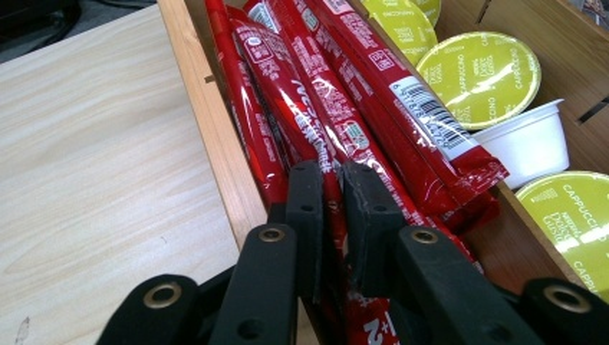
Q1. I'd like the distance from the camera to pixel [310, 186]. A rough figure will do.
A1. 3 inches or so.

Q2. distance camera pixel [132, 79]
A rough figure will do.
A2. Its depth is about 9 inches.

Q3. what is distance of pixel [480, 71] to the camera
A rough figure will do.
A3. It's about 6 inches away.

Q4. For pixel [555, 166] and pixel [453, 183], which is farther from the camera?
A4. Pixel [555, 166] is the farther one.

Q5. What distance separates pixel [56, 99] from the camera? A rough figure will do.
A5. That's 9 inches.

